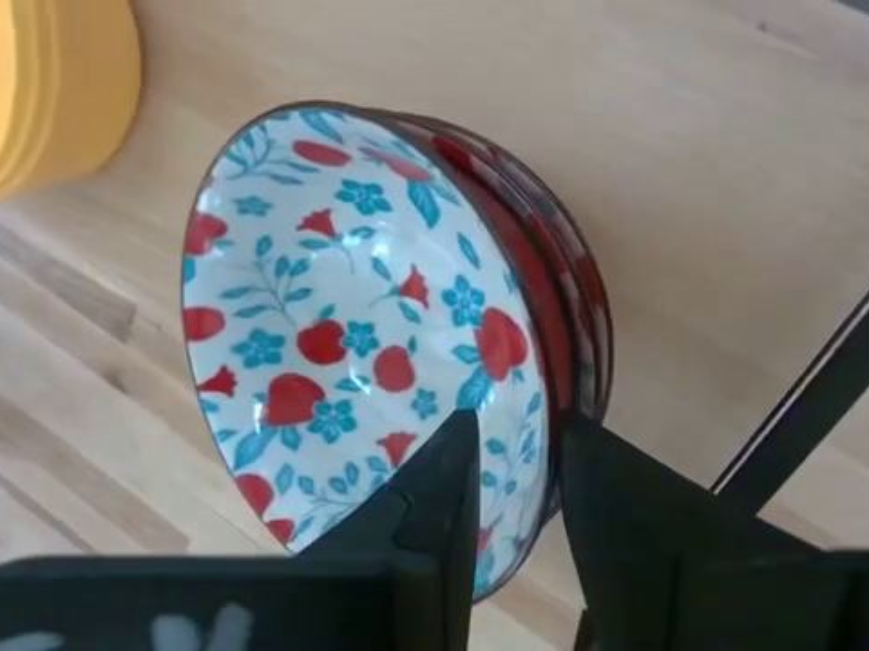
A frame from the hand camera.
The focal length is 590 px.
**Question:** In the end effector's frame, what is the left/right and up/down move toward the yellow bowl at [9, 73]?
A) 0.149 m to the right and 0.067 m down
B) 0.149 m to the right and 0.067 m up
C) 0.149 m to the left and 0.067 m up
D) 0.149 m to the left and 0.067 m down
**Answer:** C

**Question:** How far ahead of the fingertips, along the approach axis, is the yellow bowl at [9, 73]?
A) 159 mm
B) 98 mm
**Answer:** B

